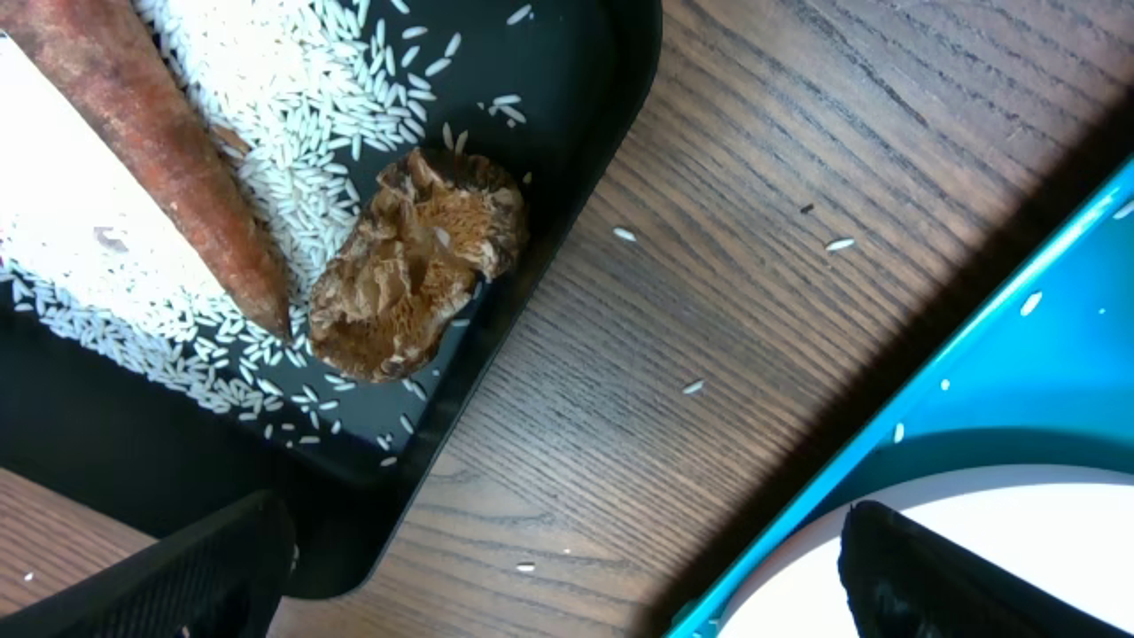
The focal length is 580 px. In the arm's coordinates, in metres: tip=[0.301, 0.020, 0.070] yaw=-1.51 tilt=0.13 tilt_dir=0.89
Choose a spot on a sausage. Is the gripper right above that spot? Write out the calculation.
Sausage: pixel (84, 41)
Spot straight below the gripper: (591, 339)
Error right in the picture: about -0.112 m
Error up in the picture: about 0.078 m
Picture right, in the arm's axes = (cos(yaw), sin(yaw)) = (cos(-1.51), sin(-1.51)) = (0.061, -0.998)
Picture up, in the arm's axes = (-sin(yaw), cos(yaw)) = (0.998, 0.061)
Move = error right * picture right + error up * picture up = -0.112 * (0.061, -0.998) + 0.078 * (0.998, 0.061) = (0.071, 0.117) m
Target = tip + move = (0.301, 0.020) + (0.071, 0.117) = (0.372, 0.137) m
Distance to move = sqrt(0.071^2 + 0.117^2) = 0.137 m
Lined up (within 0.02 m)? 0.137 >= 0.02, so no
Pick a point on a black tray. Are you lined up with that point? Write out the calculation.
Black tray: pixel (112, 440)
Spot straight below the gripper: (591, 339)
Error right in the picture: about -0.143 m
Error up in the picture: about -0.031 m
Picture right, in the arm's axes = (cos(yaw), sin(yaw)) = (cos(-1.51), sin(-1.51)) = (0.061, -0.998)
Picture up, in the arm's axes = (-sin(yaw), cos(yaw)) = (0.998, 0.061)
Move = error right * picture right + error up * picture up = -0.143 * (0.061, -0.998) + (-0.031) * (0.998, 0.061) = (-0.040, 0.141) m
Target = tip + move = (0.301, 0.020) + (-0.040, 0.141) = (0.261, 0.161) m
Distance to move = sqrt((-0.040)^2 + 0.141^2) = 0.147 m
Lined up (within 0.02 m)? 0.147 >= 0.02, so no
